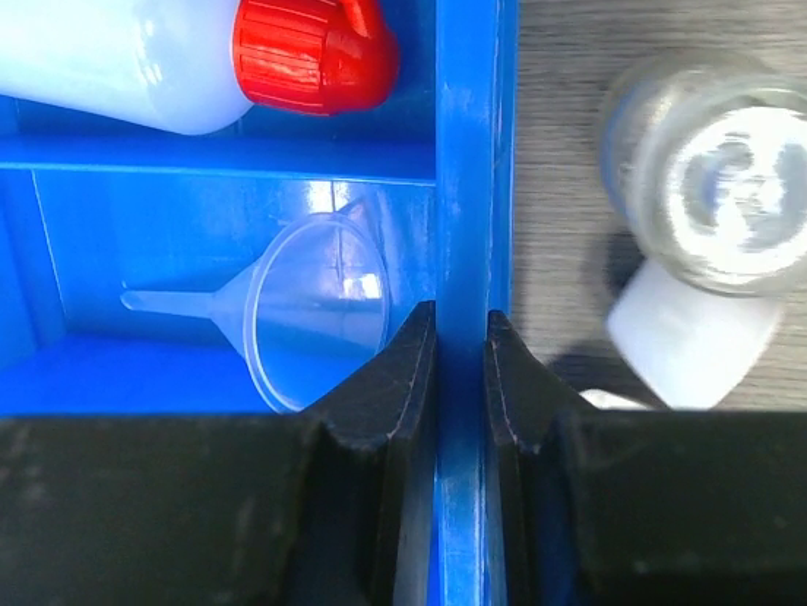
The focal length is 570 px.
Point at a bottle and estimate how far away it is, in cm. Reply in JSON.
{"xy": [733, 166], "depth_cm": 12.7}
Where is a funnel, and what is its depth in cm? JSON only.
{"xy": [303, 313], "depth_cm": 19.1}
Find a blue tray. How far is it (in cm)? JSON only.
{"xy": [114, 207], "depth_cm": 20.9}
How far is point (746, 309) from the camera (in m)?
0.16
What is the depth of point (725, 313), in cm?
15.9
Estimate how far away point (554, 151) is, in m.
0.18
